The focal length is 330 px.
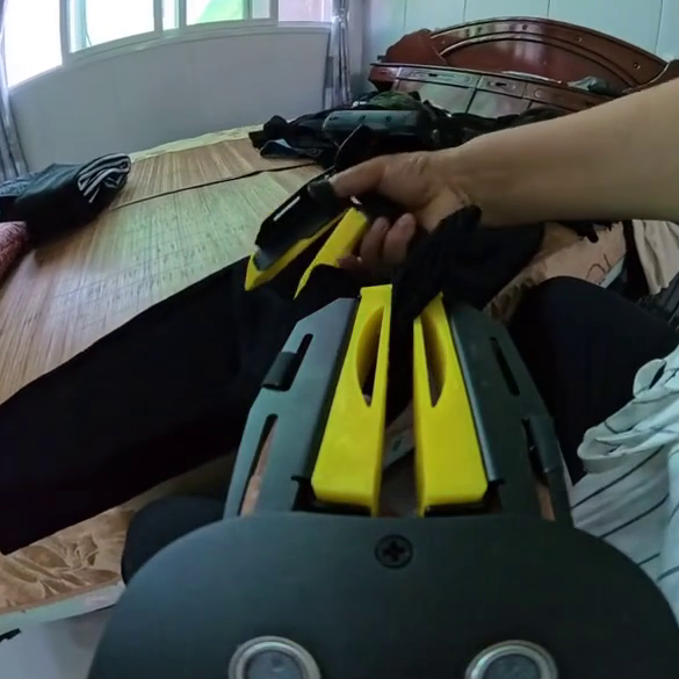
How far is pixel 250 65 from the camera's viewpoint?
2114 millimetres

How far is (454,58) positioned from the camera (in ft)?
5.106

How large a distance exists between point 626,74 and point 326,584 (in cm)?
192.8

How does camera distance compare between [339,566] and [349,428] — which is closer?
[339,566]

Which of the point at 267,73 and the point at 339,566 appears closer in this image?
the point at 339,566

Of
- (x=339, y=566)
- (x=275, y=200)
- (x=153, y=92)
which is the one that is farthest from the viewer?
(x=153, y=92)

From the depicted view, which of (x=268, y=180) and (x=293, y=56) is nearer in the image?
(x=268, y=180)

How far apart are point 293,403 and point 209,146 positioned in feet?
5.844

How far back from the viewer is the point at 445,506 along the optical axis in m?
0.063

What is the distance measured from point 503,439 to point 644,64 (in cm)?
188.0

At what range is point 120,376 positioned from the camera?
15.52 inches

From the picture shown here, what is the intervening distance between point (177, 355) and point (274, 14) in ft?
10.299

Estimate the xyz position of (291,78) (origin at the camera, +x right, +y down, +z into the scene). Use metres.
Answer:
(-0.516, -2.263, 2.331)

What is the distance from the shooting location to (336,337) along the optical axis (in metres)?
0.100

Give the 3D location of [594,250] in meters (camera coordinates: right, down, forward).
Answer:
(0.684, -0.228, 0.687)

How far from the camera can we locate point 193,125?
88.66 inches

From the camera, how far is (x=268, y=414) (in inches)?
3.22

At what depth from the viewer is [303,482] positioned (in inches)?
2.75

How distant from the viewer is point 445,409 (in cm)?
7.8

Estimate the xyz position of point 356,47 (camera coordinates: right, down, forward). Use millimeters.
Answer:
(49, -2694, 2296)

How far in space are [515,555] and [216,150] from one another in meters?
1.719

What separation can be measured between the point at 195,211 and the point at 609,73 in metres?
1.874

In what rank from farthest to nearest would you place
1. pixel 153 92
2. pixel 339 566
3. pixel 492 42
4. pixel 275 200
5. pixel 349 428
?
pixel 153 92 → pixel 492 42 → pixel 275 200 → pixel 349 428 → pixel 339 566
